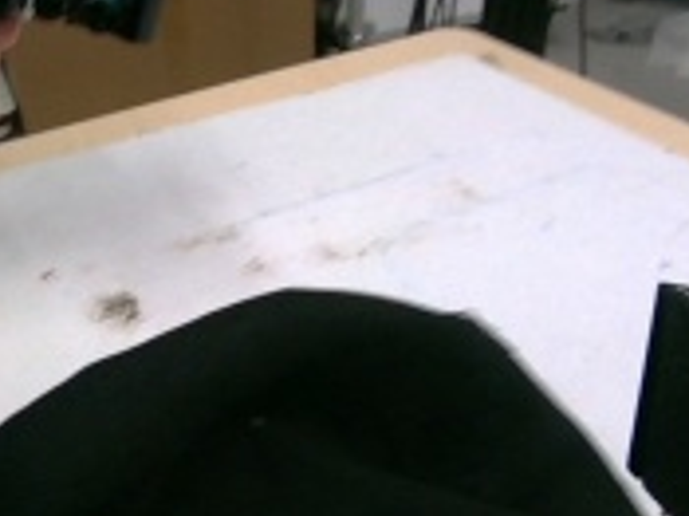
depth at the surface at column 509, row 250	456 millimeters
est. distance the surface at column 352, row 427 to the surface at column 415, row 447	16 millimeters
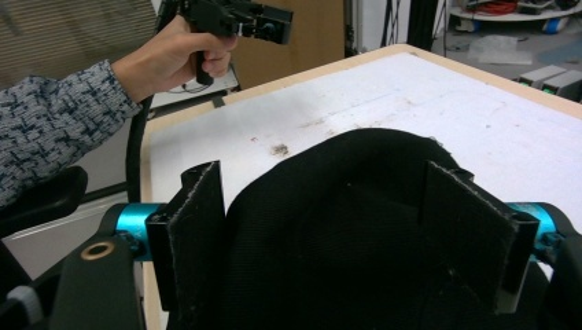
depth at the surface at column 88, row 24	2265 millimeters
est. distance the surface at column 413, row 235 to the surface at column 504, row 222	30 millimeters
